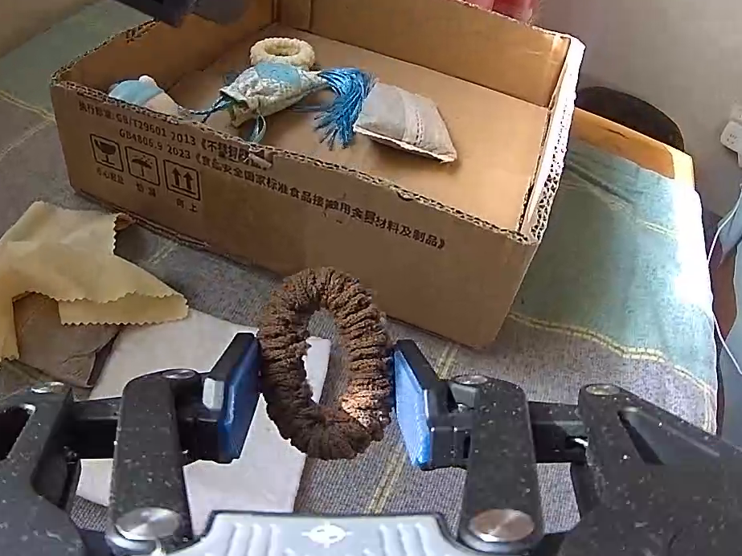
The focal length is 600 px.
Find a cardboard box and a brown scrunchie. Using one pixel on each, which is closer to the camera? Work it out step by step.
Cardboard box: pixel (442, 243), depth ≈ 24.0 cm
Brown scrunchie: pixel (321, 431), depth ≈ 13.4 cm
Comparison: 13.4 < 24.0
Closer to the camera: brown scrunchie
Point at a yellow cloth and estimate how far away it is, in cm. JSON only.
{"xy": [58, 254], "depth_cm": 25.6}
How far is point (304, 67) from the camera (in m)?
0.415
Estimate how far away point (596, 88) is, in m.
1.145
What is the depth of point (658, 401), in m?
0.252
